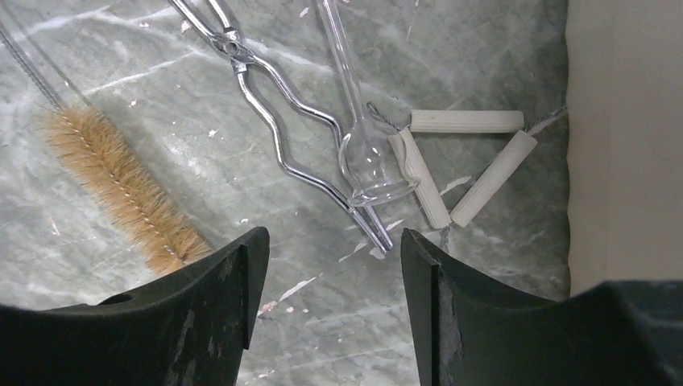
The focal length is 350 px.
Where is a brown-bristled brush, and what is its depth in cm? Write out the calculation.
Position in the image: (86, 140)
Opposite edges: (67, 168), (115, 128)
Apparent size = √((115 - 67)² + (168 - 128)²) = 62 px
Actual size ≈ 2.6 cm
Distance from the camera = focal length × actual size / apparent size = 350 × 2.6 / 62 = 14.7 cm
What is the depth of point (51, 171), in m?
0.17
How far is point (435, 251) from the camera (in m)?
0.11
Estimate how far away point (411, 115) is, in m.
0.17
